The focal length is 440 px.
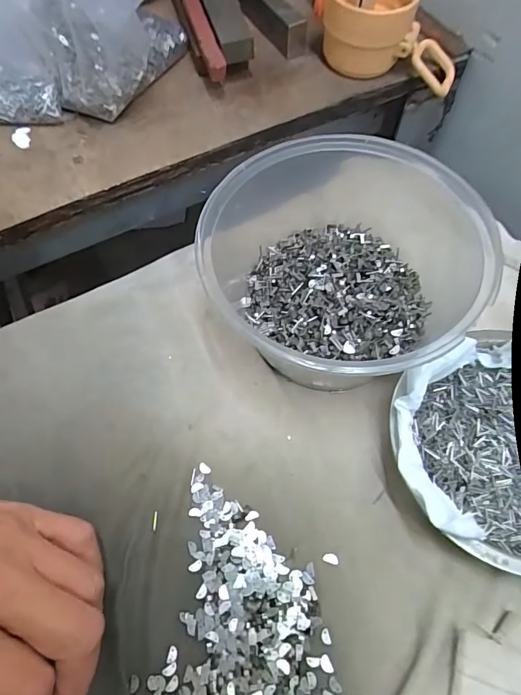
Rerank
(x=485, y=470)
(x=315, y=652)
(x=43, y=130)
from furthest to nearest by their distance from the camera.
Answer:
(x=43, y=130) > (x=485, y=470) > (x=315, y=652)

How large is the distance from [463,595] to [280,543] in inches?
3.43

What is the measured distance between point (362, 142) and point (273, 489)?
0.190 metres

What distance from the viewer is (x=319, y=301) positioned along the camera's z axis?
0.248 m

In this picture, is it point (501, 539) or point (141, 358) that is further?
point (141, 358)

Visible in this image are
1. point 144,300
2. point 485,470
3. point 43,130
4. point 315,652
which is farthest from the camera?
point 43,130

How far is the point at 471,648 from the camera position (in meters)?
0.181

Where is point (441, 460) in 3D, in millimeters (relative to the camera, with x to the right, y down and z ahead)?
(94, 59, 228)

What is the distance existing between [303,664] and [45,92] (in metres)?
0.370

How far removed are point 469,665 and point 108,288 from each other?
277 millimetres

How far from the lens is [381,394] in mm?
256

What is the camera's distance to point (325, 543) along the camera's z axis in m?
0.215

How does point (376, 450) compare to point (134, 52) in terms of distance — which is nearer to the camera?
point (376, 450)

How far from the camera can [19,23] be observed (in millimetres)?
292

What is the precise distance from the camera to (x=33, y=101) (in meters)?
0.301

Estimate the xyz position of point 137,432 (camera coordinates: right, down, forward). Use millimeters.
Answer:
(-67, 47, 241)

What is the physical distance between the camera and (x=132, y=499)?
8.95 inches

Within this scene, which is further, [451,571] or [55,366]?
[55,366]

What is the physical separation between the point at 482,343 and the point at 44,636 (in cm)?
24.5

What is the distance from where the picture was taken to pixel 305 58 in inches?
13.50

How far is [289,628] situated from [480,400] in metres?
0.153

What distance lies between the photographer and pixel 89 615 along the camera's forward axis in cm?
17.0

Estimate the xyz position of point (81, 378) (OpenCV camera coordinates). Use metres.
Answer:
(-0.104, 0.018, 0.256)
